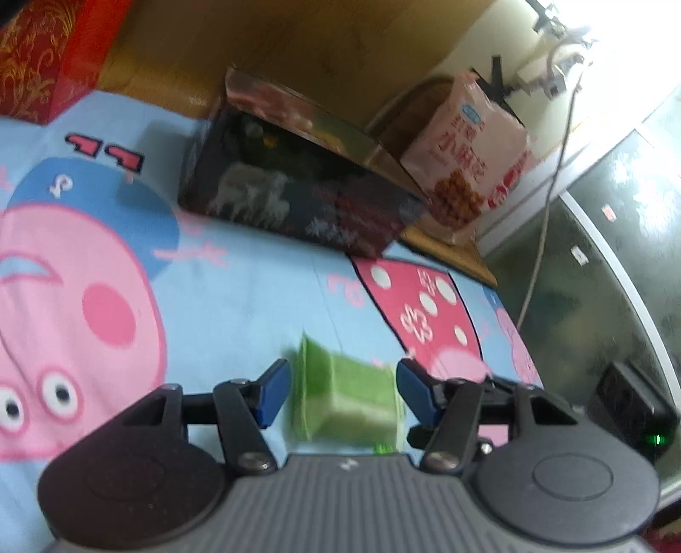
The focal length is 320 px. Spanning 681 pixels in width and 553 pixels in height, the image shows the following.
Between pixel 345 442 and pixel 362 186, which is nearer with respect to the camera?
pixel 345 442

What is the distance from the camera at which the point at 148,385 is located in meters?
0.119

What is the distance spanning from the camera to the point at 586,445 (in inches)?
2.08

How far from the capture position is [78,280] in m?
0.117

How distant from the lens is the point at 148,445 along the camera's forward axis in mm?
56

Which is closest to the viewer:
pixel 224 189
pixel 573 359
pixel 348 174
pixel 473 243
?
pixel 224 189

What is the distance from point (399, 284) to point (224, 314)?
0.662 ft

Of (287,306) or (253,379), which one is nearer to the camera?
(253,379)

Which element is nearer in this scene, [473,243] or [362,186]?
[362,186]

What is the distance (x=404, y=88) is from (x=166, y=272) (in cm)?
38.1

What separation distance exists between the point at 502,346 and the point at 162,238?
17.52 inches

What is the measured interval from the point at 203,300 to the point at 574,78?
0.630 meters

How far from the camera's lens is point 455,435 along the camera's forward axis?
2.63 inches

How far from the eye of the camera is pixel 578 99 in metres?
0.432

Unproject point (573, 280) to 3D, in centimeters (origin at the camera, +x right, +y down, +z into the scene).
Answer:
(46.5, -2.3, 53.4)

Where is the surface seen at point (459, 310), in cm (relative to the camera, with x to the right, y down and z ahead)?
(14.2, 2.5, 39.1)

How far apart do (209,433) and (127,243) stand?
11.6 cm

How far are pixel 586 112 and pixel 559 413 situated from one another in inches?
29.30

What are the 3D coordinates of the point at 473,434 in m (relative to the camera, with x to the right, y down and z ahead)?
(0.030, 0.035, 0.068)

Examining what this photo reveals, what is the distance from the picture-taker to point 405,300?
0.316 meters

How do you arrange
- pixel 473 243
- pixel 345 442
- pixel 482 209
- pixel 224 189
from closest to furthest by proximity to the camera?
1. pixel 345 442
2. pixel 224 189
3. pixel 482 209
4. pixel 473 243

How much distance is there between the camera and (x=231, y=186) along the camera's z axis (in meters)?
0.195

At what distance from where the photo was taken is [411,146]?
1.365 feet
